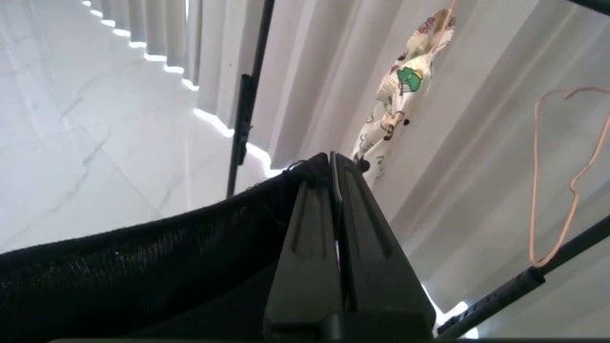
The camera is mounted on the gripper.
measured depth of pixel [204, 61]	162 centimetres
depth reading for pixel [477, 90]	93 centimetres
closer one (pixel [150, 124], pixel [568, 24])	pixel [568, 24]
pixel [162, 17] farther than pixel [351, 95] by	56 centimetres
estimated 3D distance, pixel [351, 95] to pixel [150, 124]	104 centimetres
